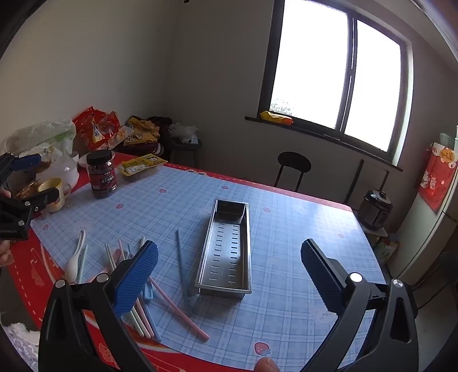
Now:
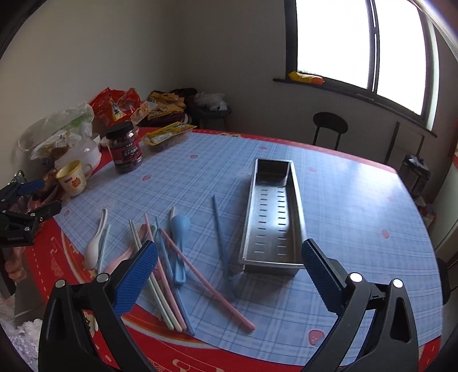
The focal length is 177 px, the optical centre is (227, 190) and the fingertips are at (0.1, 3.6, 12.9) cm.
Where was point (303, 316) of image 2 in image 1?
[249, 331]
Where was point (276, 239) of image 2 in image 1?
[228, 270]
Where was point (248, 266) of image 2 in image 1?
[203, 290]
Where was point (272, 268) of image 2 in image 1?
[223, 292]
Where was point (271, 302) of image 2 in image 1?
[222, 319]
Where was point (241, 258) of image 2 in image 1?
[197, 283]
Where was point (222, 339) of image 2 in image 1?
[183, 346]
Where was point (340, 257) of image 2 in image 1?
[283, 285]
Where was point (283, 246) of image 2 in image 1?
[233, 276]
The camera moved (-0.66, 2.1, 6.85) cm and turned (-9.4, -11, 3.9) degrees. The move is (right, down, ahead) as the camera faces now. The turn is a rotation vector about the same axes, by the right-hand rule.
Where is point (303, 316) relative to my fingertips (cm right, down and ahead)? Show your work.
Same point in image 1: (249, 331)
Lens distortion: too large to triangulate
Estimated depth: about 18.0 cm
Right of the camera: about 10.4 cm
Down from the camera: about 17.3 cm
Offset = (right, down, depth) - fingertips = (10.4, 17.3, 18.0) - (0.1, 3.6, 12.9) = (10.3, 13.7, 5.1) cm
Between the fingers? no
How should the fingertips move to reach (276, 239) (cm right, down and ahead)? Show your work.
Same point in image 1: (228, 270)
Lens distortion: too large to triangulate
Estimated depth: about 28.9 cm
Right of the camera: about 8.5 cm
Down from the camera: about 8.6 cm
Offset = (right, down, depth) - fingertips = (8.5, 8.6, 28.9) - (0.1, 3.6, 12.9) = (8.4, 5.0, 16.0) cm
Between the fingers? no
